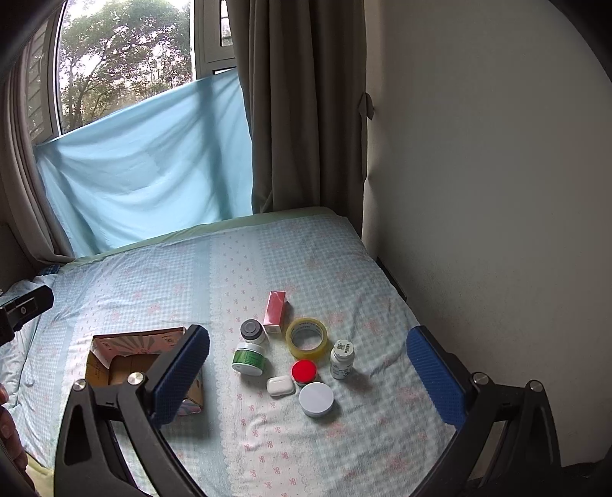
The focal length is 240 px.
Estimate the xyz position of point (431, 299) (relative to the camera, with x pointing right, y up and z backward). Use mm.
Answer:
(408, -121, -678)

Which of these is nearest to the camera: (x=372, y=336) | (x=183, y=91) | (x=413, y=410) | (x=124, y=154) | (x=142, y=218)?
(x=413, y=410)

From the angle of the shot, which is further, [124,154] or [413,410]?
[124,154]

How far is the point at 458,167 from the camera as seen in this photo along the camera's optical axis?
0.464 metres

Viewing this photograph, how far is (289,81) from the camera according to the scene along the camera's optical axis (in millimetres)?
639

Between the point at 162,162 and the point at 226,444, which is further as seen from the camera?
the point at 162,162

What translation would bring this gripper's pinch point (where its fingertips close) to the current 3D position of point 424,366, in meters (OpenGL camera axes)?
(0.055, -0.013, 0.036)

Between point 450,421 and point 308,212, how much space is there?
0.931m

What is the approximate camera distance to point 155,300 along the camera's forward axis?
630mm

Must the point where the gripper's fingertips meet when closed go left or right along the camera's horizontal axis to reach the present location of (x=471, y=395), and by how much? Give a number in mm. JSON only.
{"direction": "right", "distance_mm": 60}

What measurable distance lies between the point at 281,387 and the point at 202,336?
0.415 meters

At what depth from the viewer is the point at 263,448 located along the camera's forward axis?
348 millimetres

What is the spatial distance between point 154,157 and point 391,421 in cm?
127.6

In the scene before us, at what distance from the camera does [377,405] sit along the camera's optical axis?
1.332 ft

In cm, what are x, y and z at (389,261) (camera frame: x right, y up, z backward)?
(34.1, 0.1, -91.3)

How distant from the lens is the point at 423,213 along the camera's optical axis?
652 millimetres

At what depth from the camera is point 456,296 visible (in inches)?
22.08

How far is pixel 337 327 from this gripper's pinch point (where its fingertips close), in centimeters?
45.7

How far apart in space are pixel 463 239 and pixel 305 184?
2.207 feet

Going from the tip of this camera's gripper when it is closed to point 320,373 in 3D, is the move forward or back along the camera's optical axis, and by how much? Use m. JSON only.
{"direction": "forward", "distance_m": 0.350}

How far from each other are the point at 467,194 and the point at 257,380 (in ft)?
2.184

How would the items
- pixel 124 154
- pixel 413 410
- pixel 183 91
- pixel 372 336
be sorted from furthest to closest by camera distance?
pixel 124 154
pixel 183 91
pixel 372 336
pixel 413 410

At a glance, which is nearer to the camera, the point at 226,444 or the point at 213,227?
the point at 226,444

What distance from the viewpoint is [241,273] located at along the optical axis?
710mm

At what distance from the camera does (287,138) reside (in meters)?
0.777

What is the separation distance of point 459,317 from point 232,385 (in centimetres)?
62.4

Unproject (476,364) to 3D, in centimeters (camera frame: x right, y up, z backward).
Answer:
(47.5, -28.6, -47.8)
